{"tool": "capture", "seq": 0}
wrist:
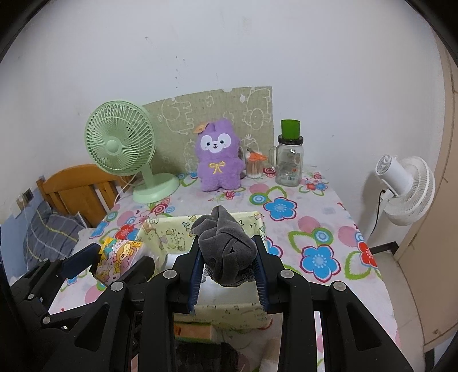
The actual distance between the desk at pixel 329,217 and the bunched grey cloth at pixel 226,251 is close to 362 mm.
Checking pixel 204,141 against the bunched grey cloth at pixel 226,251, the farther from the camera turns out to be pixel 204,141.
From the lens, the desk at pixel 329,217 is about 365 mm away.
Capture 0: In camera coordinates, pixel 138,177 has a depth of 663 mm.
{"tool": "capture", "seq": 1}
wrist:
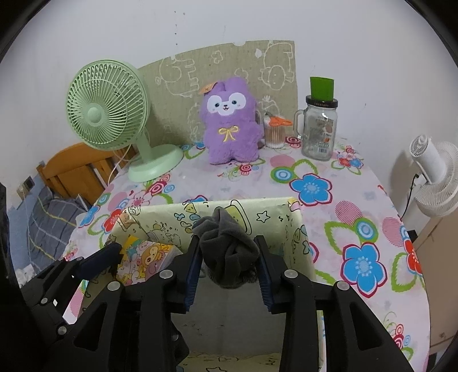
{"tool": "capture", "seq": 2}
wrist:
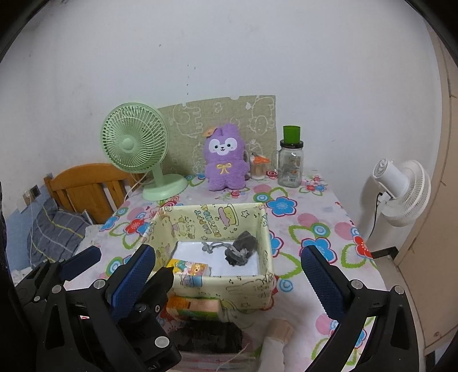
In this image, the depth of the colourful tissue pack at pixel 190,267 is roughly 273 mm.
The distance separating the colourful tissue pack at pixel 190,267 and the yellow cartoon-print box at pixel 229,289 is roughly 104 mm.
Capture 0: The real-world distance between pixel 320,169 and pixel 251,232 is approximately 481 mm.
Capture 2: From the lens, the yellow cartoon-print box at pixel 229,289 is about 191 mm away.
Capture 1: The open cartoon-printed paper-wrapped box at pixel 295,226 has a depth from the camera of 140 mm.
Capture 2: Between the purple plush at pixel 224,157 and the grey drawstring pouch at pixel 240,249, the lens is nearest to the grey drawstring pouch.
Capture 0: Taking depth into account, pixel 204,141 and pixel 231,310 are 453 mm apart.
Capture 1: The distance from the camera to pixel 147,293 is 61 mm.
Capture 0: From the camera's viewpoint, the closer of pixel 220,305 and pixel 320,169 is pixel 220,305.
